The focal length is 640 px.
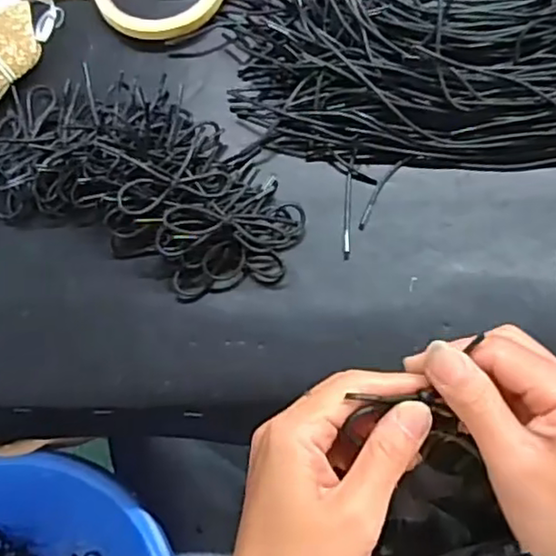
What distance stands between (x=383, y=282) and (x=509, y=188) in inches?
4.18

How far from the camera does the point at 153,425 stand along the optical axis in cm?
39.6

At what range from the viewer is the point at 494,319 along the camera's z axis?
38.4 cm

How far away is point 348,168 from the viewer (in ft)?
1.362

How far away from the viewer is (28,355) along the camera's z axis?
1.321ft

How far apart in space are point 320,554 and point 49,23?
1.271 ft

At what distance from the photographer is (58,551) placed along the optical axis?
61.0 cm

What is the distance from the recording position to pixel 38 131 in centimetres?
42.1

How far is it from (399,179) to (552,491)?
0.218 meters

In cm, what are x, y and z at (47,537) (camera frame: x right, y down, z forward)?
(-20.4, 22.7, 60.0)

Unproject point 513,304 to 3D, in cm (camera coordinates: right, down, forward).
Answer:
(14.2, 1.4, 38.7)

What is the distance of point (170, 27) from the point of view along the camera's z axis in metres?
0.437

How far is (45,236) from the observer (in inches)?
16.43

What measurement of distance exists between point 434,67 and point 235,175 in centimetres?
14.3

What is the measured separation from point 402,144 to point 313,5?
0.111 m

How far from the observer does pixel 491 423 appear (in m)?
0.272

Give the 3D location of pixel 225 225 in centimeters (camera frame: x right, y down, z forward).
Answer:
(-3.1, -3.3, 38.1)

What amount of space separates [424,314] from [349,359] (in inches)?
2.08
